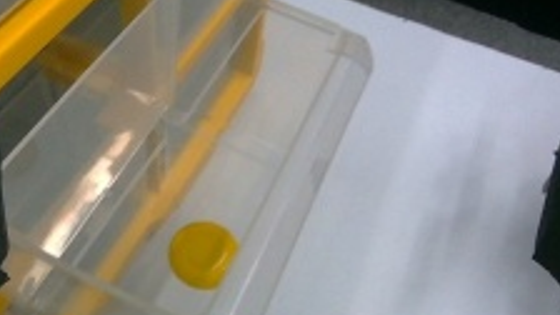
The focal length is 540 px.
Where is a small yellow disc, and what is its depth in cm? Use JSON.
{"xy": [203, 248], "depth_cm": 20.8}
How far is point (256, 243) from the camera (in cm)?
13.8
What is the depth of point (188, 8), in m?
0.21
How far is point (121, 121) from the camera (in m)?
0.21
